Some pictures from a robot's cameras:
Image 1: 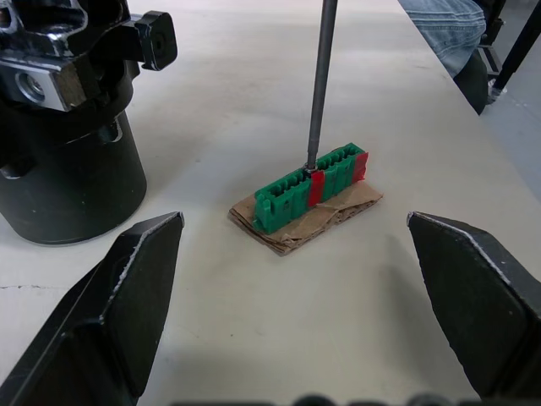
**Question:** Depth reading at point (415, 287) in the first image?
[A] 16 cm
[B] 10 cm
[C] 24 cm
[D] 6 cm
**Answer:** [B] 10 cm

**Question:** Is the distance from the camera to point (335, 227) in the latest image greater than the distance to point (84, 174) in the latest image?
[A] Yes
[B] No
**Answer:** [A] Yes

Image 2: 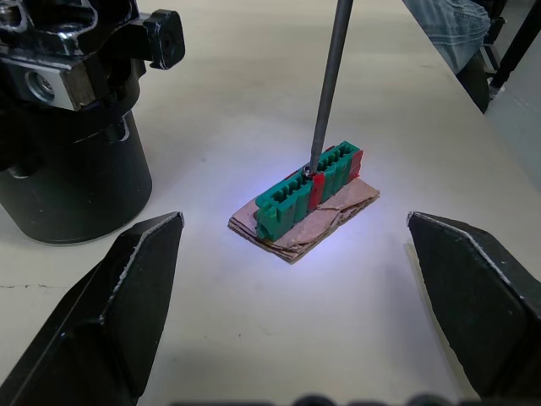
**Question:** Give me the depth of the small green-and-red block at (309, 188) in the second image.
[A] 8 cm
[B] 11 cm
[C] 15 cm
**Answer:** [B] 11 cm

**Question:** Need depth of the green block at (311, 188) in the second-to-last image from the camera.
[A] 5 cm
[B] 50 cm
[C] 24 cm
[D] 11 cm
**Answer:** [D] 11 cm

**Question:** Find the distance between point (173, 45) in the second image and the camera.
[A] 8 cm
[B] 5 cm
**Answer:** [A] 8 cm

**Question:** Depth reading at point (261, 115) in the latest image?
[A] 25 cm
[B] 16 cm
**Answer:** [B] 16 cm

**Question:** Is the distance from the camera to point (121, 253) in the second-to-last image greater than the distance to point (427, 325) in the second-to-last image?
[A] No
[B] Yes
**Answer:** [A] No

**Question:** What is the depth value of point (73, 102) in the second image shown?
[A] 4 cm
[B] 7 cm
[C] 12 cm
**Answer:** [B] 7 cm

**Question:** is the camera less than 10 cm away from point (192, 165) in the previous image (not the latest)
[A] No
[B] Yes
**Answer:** [A] No

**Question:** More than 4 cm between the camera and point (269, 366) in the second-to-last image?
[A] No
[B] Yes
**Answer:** [B] Yes

